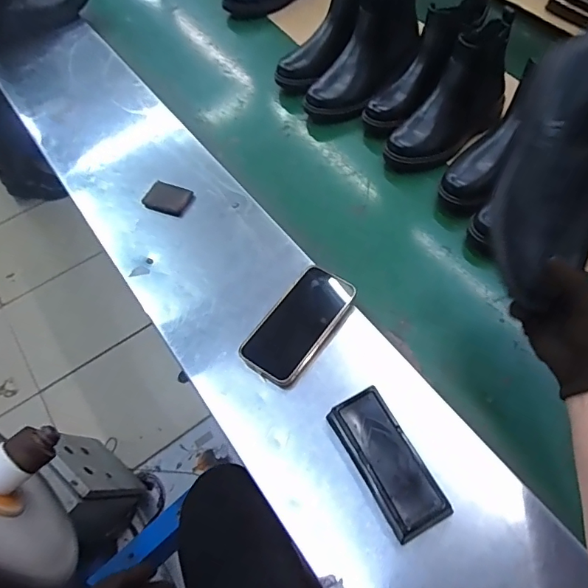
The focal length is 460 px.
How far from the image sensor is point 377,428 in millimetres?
475

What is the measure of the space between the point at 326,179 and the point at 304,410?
422 millimetres

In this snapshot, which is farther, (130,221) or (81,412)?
(81,412)

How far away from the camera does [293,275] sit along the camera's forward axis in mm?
631

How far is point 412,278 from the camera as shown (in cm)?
65.9

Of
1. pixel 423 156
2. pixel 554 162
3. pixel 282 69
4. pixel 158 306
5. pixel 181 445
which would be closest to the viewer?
pixel 554 162

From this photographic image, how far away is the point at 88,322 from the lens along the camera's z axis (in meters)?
1.630

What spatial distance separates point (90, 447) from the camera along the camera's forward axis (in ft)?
3.774

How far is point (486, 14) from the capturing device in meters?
0.739

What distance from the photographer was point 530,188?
41.3 centimetres

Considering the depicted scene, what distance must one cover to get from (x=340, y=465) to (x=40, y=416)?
47.52 inches

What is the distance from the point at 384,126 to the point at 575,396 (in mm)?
590

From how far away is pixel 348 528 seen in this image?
1.525ft

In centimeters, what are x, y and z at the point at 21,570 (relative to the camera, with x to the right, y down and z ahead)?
(-25.3, 26.1, 44.8)

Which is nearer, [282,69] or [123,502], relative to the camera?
[282,69]

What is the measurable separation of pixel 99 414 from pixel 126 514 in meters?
0.317

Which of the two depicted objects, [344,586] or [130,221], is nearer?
[344,586]

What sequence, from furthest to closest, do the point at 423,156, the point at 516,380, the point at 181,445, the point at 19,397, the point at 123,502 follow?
the point at 19,397
the point at 181,445
the point at 123,502
the point at 423,156
the point at 516,380

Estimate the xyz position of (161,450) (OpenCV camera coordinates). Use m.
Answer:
(-0.359, 0.440, 1.305)

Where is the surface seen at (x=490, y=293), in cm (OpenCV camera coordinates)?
(28.0, 0.0, 62.2)

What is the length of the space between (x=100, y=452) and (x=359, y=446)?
2.996 feet

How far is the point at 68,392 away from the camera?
4.788ft

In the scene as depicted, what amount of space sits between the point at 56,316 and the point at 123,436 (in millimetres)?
551
